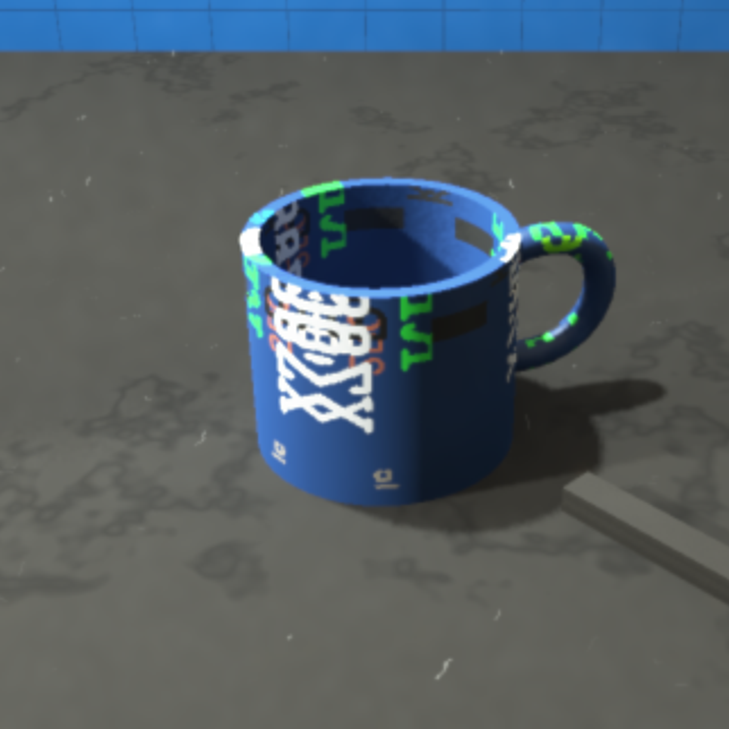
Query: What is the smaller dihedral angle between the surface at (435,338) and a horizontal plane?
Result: 90°
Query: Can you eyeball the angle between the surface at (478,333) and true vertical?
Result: 0°
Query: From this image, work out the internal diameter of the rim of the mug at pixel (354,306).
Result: 70mm
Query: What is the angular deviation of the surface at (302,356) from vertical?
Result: 0°
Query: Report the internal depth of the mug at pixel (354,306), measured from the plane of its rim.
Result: 60mm
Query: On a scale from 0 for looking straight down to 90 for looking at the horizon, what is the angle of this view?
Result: 59°
